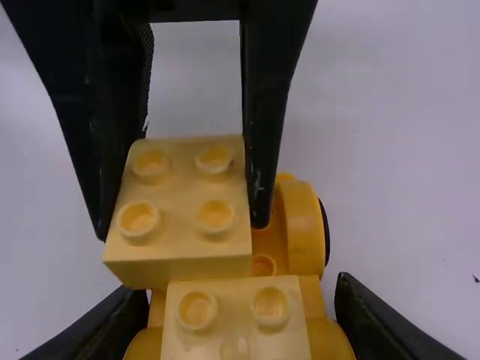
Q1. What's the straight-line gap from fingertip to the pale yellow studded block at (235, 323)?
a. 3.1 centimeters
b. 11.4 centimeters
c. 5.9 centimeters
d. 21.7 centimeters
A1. a

